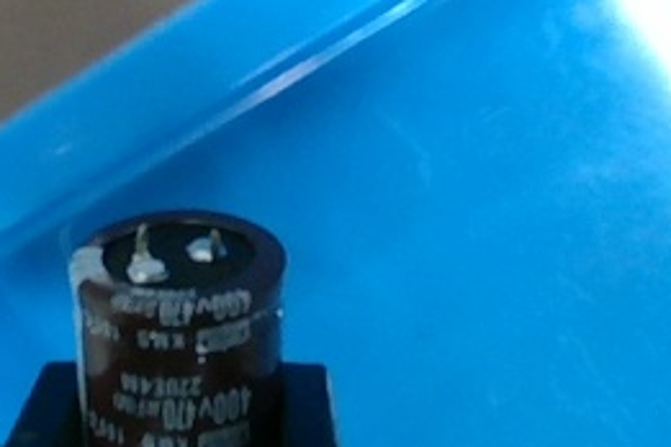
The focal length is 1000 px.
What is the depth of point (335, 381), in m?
0.20
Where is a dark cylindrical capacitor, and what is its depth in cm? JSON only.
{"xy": [170, 394], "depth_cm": 13.1}
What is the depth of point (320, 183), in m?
0.18
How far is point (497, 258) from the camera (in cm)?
18.3
